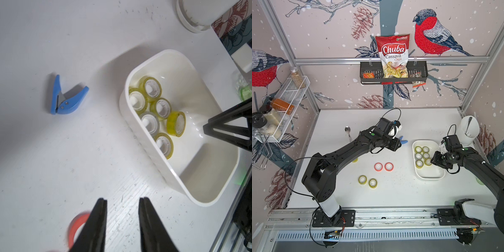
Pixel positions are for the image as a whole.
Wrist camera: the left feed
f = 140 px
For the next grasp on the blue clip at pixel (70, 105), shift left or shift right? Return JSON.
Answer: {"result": "left"}
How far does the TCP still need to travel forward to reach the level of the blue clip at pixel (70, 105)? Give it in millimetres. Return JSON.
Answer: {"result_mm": 145}
